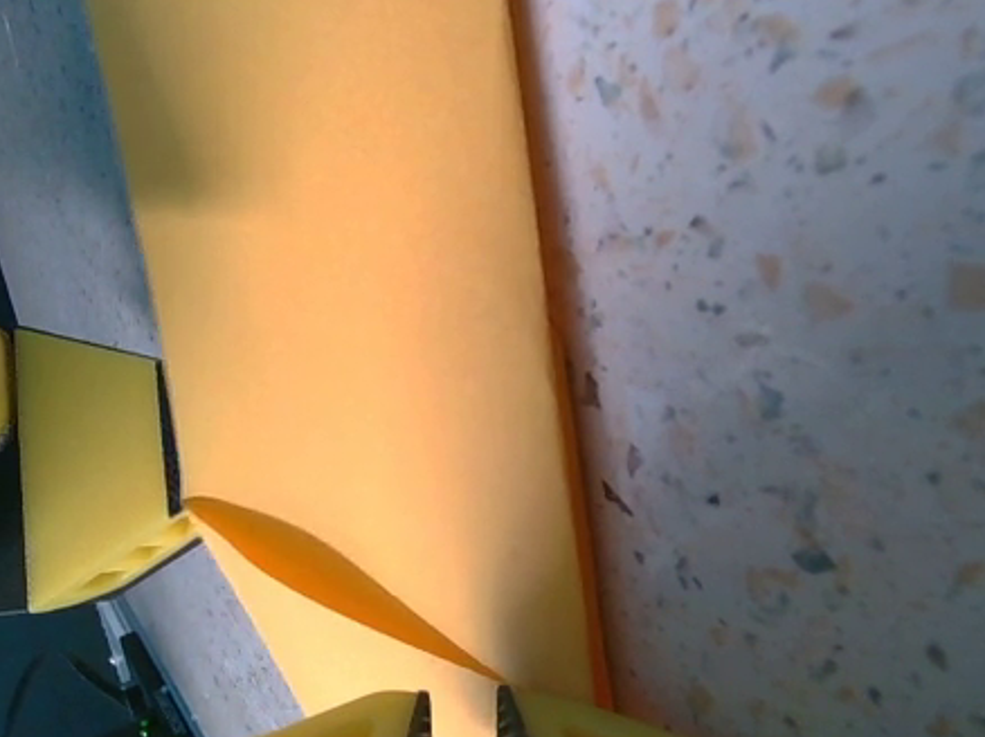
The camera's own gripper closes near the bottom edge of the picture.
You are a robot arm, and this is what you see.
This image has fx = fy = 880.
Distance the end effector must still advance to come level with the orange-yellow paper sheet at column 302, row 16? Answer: approximately 3.5 centimetres
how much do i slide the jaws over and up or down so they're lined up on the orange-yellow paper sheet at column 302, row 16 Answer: 1.8 centimetres left; 6.8 centimetres up
